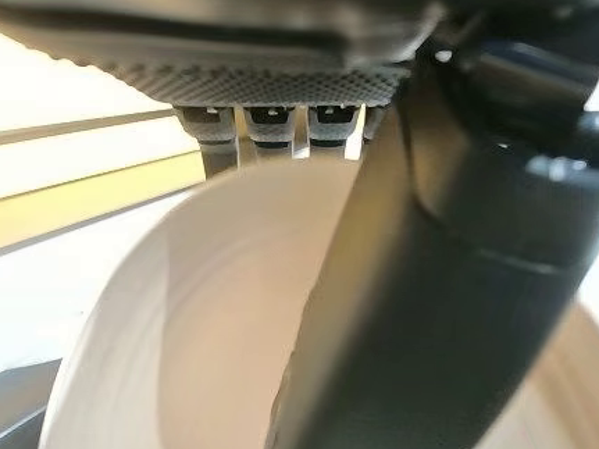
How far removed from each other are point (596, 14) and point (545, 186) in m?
0.02

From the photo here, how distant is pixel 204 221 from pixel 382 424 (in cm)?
8.2

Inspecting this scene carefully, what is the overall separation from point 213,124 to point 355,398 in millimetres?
82

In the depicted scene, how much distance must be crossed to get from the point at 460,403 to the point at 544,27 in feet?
0.17

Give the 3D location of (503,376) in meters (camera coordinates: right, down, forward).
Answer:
(0.029, 0.021, 0.058)

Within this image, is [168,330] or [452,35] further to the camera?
[168,330]

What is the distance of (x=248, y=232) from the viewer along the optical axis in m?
0.13

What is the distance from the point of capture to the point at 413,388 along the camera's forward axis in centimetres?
6.2

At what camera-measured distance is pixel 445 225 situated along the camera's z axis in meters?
0.05

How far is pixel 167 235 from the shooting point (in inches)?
5.03

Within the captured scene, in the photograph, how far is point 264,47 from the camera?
0.06 m

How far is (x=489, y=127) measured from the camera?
2.03 inches

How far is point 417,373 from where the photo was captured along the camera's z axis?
0.198 ft

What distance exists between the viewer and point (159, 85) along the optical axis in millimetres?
76

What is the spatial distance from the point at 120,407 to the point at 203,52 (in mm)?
113

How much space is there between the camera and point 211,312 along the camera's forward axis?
13.6 cm

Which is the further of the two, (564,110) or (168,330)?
(168,330)

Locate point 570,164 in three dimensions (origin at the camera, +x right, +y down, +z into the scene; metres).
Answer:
(0.031, -0.007, 0.048)

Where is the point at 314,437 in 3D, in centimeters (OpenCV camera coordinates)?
(0.3, 3.6, 7.1)

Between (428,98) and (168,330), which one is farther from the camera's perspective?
(168,330)

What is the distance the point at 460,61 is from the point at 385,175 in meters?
0.02
